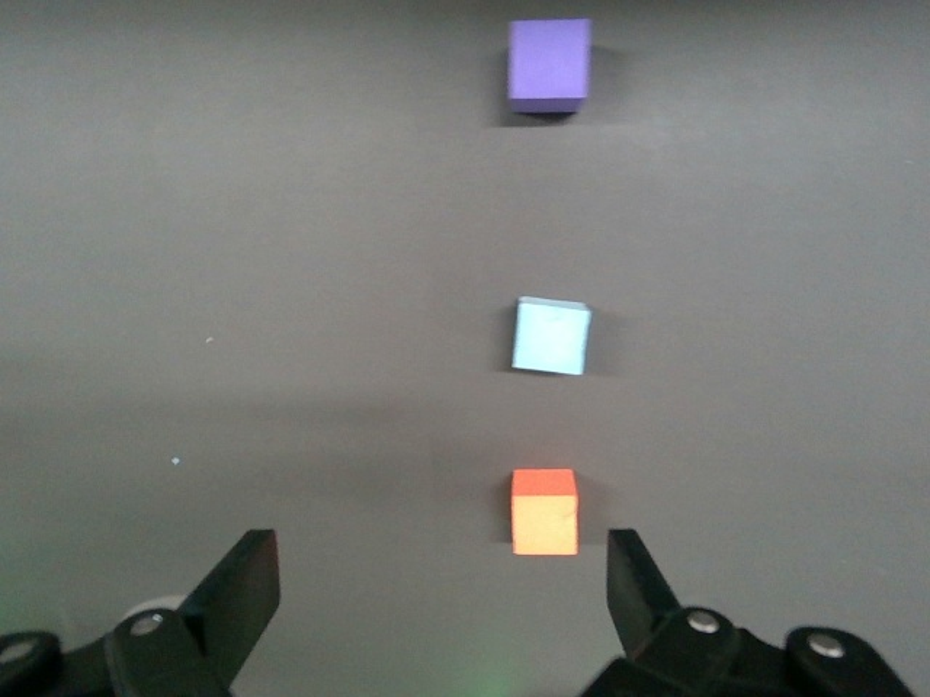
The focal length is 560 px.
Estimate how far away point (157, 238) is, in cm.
57.5
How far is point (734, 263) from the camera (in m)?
0.524
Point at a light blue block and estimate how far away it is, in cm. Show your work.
Location: (550, 341)
Edge pixels: (516, 332), (587, 339)
Apparent size = √((587 - 516)² + (339 - 332)²) = 71 px
True size ≈ 6.4 cm
Depth = focal length × true size / apparent size = 560 × 6.4 / 71 = 50.5 cm
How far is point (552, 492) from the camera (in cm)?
53.8
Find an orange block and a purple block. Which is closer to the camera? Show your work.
Orange block: at (544, 494), depth ≈ 53.6 cm
Purple block: at (550, 50), depth ≈ 45.0 cm
Comparison: 45.0 < 53.6
Closer to the camera: purple block
